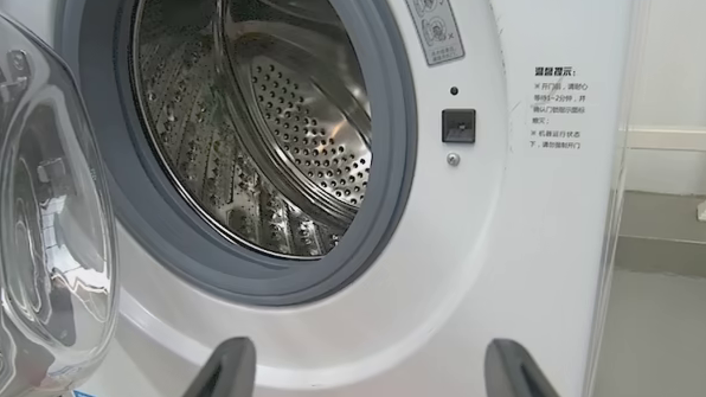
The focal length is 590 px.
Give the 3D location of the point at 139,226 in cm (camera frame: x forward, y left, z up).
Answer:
(53.7, 20.2, -2.7)

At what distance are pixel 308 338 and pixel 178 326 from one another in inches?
5.87

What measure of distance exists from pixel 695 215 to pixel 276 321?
87.3 centimetres

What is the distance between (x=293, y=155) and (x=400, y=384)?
1.314 feet

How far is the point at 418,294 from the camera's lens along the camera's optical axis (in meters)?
0.434

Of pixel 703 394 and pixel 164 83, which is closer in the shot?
pixel 164 83

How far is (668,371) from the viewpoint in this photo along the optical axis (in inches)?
30.93

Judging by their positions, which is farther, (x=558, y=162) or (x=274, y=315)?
(x=274, y=315)

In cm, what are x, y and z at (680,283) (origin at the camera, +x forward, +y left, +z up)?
(99.7, -56.7, -14.8)

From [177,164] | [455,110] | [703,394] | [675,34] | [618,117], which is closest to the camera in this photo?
[618,117]

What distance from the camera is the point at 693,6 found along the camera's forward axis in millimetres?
1004

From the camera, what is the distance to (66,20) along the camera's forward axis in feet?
1.565

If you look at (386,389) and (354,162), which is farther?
(354,162)

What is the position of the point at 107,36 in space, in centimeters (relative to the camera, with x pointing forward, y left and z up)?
(50.5, 21.2, 13.8)

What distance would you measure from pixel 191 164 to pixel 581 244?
0.441 metres

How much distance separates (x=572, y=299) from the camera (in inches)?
14.36

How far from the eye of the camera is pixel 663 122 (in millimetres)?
1080

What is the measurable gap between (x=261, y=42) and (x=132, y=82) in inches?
8.37

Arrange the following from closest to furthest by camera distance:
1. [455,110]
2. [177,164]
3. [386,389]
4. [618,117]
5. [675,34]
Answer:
[618,117]
[455,110]
[386,389]
[177,164]
[675,34]

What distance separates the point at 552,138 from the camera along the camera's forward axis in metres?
0.338

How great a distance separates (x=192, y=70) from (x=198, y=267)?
266mm

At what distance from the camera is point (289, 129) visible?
2.503 feet

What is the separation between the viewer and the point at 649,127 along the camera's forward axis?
106.7 centimetres
